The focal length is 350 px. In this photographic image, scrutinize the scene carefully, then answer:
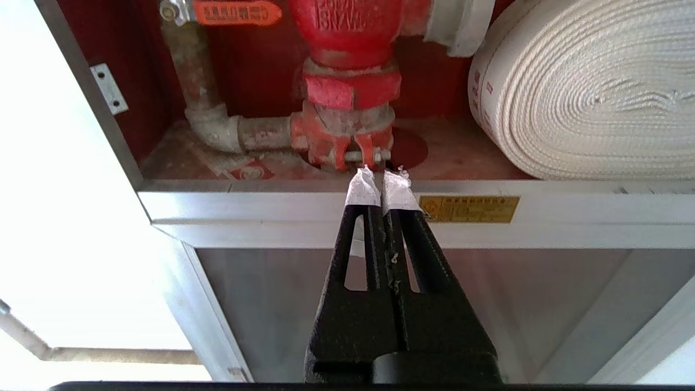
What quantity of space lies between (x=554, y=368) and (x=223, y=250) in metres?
0.522

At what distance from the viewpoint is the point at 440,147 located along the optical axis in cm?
39.2

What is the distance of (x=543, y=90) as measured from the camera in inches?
11.48

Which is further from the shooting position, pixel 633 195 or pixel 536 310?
pixel 536 310

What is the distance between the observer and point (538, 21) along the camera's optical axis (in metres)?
0.268

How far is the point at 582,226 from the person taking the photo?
0.332 metres

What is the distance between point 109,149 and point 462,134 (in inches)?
13.91

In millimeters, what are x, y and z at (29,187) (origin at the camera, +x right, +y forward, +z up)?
(-563, 605, 15)

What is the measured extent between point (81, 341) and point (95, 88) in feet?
3.374

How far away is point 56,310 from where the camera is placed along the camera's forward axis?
86.4 centimetres

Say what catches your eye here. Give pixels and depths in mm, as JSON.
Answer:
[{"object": "valve", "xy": [348, 64], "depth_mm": 294}, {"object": "pale recessed panel", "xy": [489, 304], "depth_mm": 427}, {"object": "brass label", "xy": [470, 208], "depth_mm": 321}]

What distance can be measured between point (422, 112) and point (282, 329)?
1.125 ft

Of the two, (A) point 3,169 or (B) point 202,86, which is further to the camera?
(A) point 3,169

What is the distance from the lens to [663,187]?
31.1 cm

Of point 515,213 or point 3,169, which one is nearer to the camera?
point 515,213

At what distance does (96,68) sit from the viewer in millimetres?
270

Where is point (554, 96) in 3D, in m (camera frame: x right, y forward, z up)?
(0.172, 0.295, 0.084)

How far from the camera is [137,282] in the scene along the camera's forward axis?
0.775 metres
